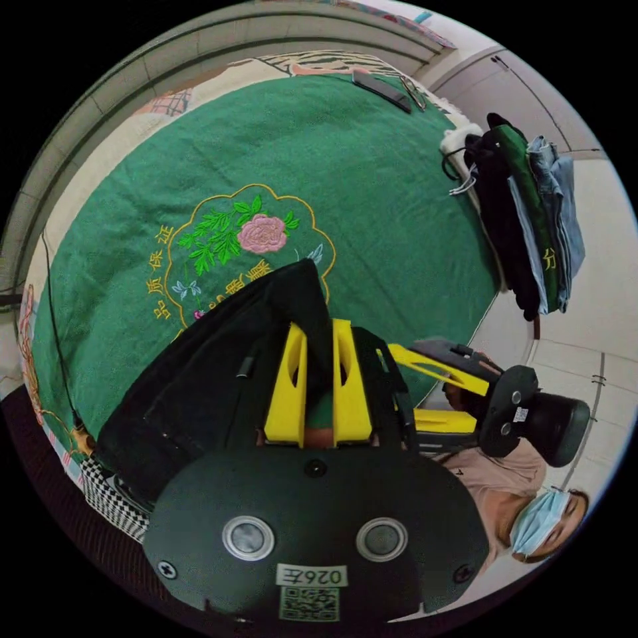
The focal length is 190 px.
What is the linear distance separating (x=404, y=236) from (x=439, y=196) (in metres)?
0.167

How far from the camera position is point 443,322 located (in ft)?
1.073

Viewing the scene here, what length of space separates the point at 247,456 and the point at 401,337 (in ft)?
0.992

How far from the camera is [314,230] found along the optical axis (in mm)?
242

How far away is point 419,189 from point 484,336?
388mm

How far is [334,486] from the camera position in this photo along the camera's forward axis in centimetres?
4.1

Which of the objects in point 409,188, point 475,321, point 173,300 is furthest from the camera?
point 475,321

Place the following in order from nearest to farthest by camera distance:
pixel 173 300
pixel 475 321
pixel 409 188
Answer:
pixel 173 300 → pixel 409 188 → pixel 475 321

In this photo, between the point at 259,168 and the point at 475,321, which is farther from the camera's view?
the point at 475,321

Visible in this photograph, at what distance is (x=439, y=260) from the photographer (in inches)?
12.14

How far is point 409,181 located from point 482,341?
1.353ft

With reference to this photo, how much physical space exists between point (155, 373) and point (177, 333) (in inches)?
2.73

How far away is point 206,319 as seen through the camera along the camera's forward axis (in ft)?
0.713

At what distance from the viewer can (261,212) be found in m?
0.221

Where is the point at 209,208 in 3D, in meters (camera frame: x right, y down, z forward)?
(-0.151, -0.158, 0.202)

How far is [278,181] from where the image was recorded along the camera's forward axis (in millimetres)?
219

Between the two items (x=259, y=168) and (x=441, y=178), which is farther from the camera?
(x=441, y=178)

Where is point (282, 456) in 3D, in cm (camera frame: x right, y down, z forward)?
(-1.2, 4.1, 4.8)

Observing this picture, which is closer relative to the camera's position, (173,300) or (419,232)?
(173,300)

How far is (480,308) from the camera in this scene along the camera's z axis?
36.3 centimetres

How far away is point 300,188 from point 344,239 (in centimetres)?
10.0

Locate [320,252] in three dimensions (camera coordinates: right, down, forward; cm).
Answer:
(0.1, -9.9, 24.9)

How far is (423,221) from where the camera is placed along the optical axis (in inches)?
11.39
